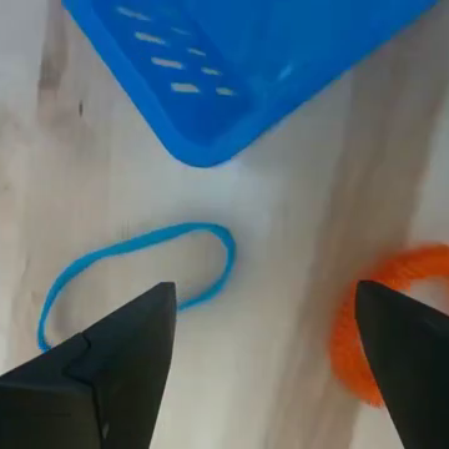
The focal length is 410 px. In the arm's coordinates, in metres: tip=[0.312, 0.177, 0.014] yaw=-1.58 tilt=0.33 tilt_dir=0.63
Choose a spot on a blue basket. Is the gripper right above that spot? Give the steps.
Blue basket: at (231, 62)
Where the gripper would land: (280, 279)
Offset right in the picture ≈ -0.016 m
Offset up in the picture ≈ 0.070 m
Picture right, in the arm's axes = (cos(yaw), sin(yaw)) = (cos(-1.58), sin(-1.58)) = (-0.009, -1.000)
Picture up, in the arm's axes = (-sin(yaw), cos(yaw)) = (1.000, -0.009)
Move = offset right · picture right + offset up · picture up = -0.016 · (-0.009, -1.000) + 0.070 · (1.000, -0.009) = (0.070, 0.015) m
New position = tip + move = (0.312, 0.177) + (0.070, 0.015) = (0.382, 0.192) m
Length of the move = √(0.070² + 0.015²) = 0.072 m
Lined up (within 0.02 m)? 0.072 ≥ 0.02, so no
